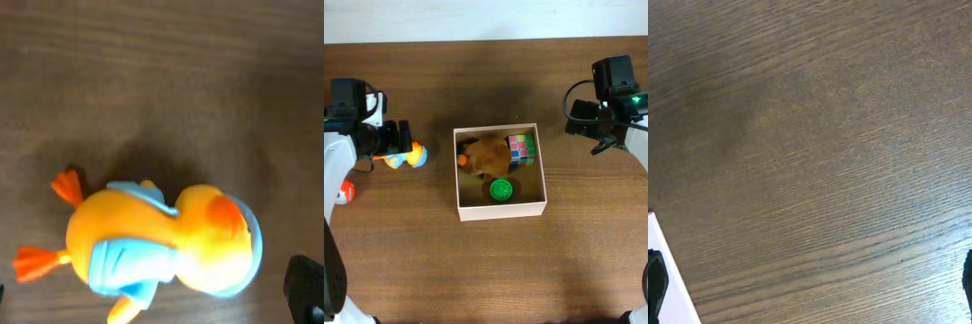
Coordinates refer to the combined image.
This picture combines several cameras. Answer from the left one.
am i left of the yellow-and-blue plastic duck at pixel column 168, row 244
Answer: Yep.
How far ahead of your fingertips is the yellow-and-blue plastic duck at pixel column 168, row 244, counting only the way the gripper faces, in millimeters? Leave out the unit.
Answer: 41
